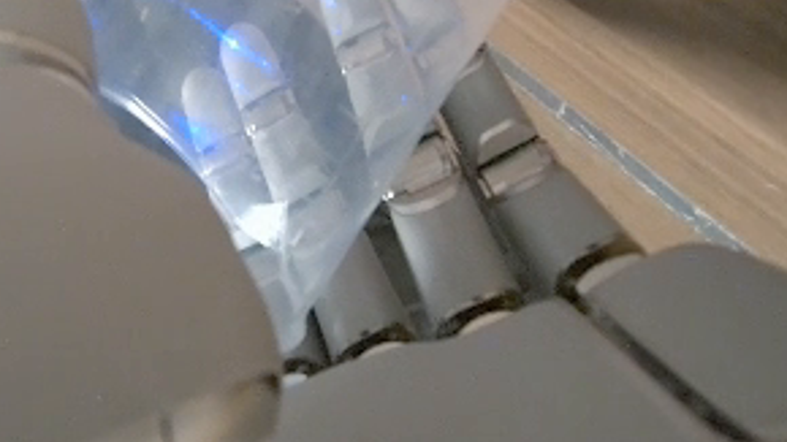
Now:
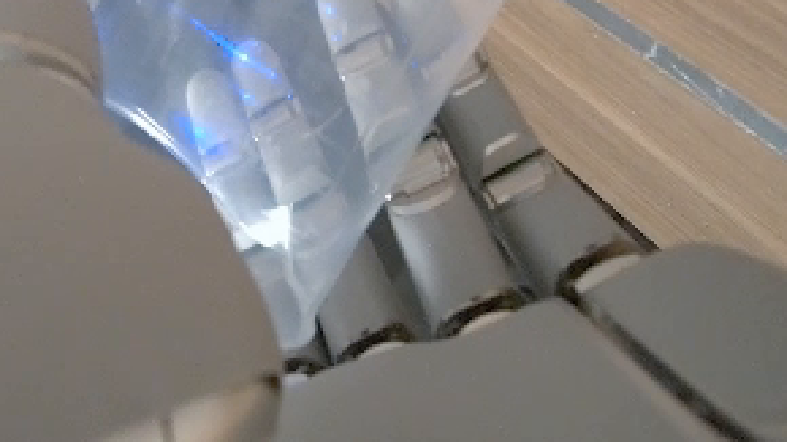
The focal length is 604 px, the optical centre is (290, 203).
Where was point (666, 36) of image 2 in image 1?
[572, 99]
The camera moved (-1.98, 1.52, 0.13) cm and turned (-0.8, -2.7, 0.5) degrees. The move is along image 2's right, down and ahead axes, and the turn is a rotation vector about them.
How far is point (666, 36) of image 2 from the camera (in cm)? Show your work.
Match in image 1: (572, 99)
Lens distortion: small, but non-square pixels can throw off triangulation
Depth ≈ 21.2 cm
